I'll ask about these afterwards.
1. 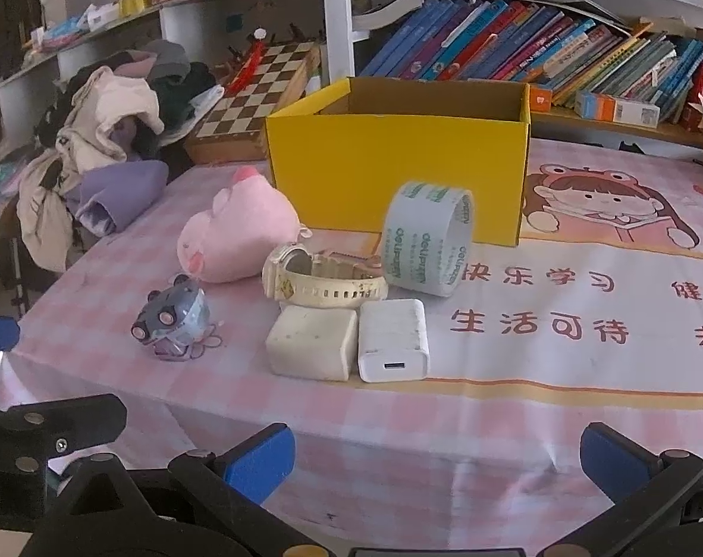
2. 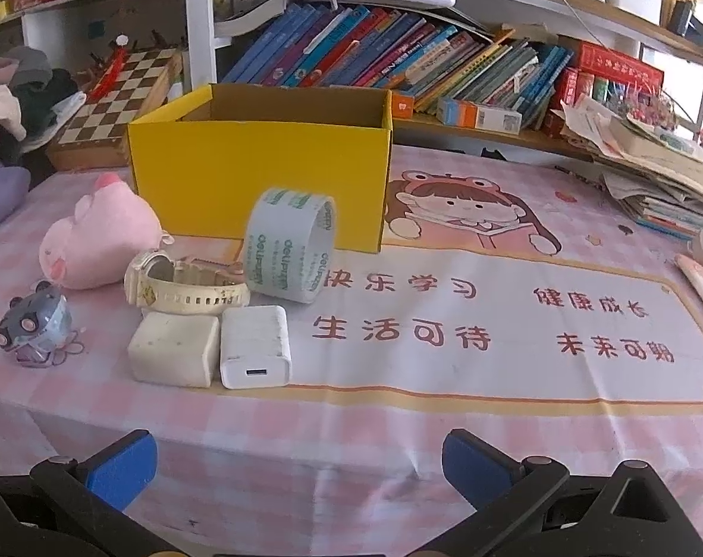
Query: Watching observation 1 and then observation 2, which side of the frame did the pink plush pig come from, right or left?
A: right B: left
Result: A
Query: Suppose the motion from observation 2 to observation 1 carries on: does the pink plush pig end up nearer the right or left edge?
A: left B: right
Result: B
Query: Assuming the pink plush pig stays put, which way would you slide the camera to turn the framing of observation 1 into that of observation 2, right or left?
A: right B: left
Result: A
